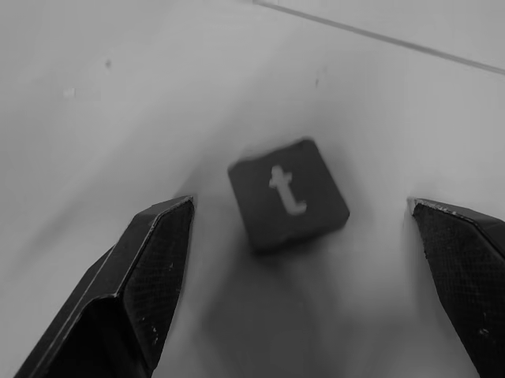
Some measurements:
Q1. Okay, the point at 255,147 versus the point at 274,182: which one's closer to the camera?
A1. point at 274,182

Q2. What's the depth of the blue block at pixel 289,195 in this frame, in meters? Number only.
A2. 0.094

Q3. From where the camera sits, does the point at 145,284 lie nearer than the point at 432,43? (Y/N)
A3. Y

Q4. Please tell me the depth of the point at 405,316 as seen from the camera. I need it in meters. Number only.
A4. 0.086

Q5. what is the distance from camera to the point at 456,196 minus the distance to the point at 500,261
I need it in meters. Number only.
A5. 0.039

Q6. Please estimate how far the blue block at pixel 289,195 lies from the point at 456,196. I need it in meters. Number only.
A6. 0.056

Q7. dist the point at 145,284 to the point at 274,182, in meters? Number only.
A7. 0.048

